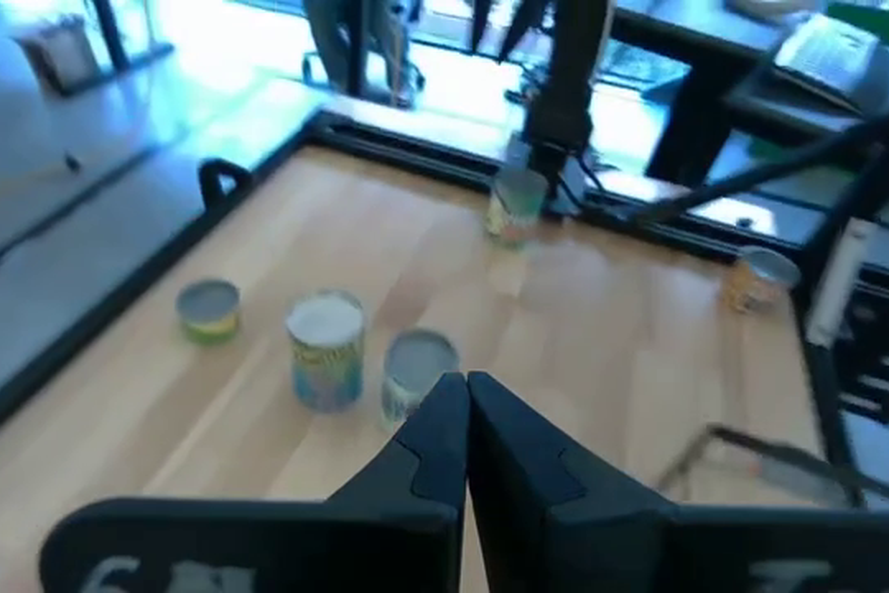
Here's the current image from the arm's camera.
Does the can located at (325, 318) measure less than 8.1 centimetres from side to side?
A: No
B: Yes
B
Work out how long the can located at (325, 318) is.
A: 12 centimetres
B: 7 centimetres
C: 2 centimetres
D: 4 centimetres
A
